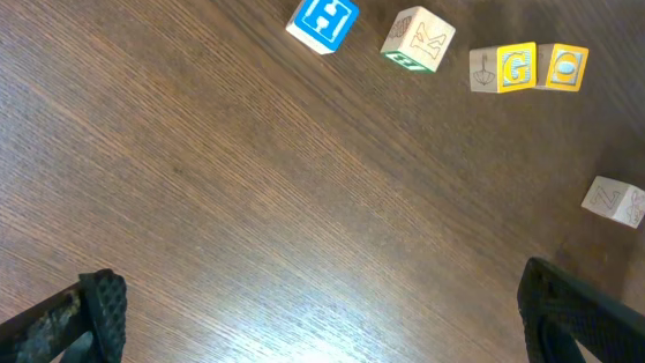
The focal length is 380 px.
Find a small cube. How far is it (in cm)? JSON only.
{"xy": [616, 200], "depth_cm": 30.1}
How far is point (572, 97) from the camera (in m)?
0.303
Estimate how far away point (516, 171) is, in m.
0.306
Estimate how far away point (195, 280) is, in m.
0.264
